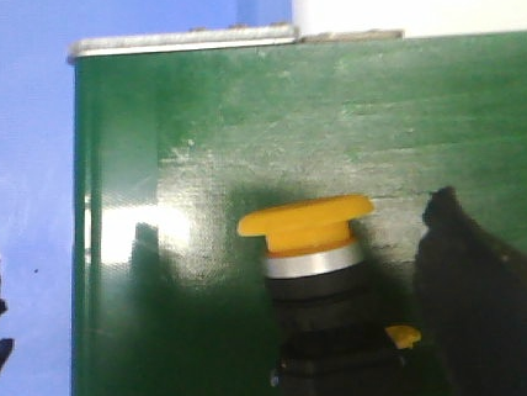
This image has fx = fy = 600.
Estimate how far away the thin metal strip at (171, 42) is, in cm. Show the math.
Physical size ≈ 8.0 cm
Endpoints: (69, 52), (298, 31)
Size in the image = √((298 - 69)² + (52 - 31)²) = 230 px
Distance = focal length × physical size / size in the image = 600 × 8.0 / 230 = 20.9 cm
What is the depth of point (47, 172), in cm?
27.4
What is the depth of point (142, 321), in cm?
19.5
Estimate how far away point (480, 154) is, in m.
0.191
